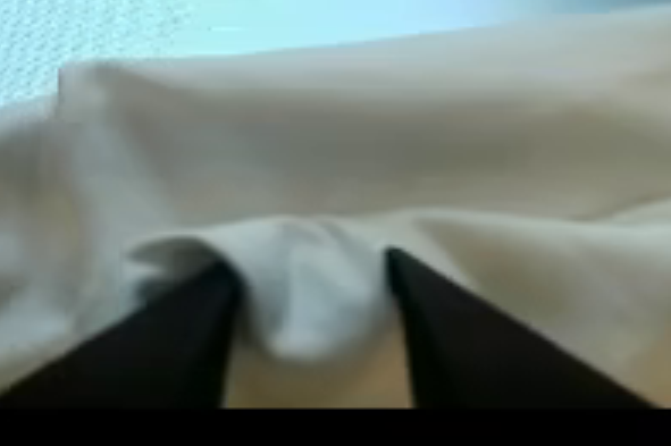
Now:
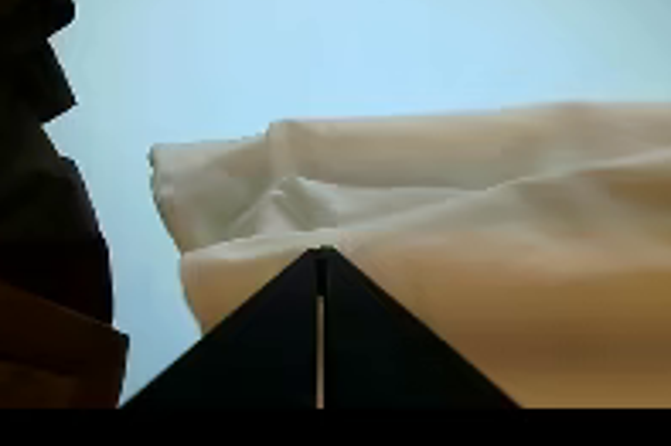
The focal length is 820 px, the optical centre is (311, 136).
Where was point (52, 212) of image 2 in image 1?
out of view
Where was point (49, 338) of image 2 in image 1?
out of view
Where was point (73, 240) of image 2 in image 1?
out of view
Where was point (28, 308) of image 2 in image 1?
out of view
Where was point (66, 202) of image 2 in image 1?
out of view
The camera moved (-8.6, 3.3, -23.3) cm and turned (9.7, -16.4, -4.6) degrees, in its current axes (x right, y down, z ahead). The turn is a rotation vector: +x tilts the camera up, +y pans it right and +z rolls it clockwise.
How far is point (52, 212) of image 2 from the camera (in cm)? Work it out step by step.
Same point in image 1: out of view, so can't triangulate
Estimated depth: about 43.6 cm
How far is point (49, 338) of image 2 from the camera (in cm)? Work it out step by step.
Same point in image 1: out of view, so can't triangulate
Estimated depth: about 42.0 cm
